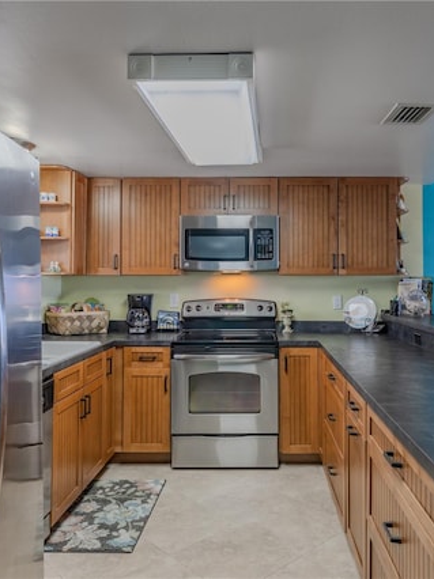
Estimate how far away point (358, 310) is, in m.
3.949
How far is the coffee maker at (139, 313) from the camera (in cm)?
397.7
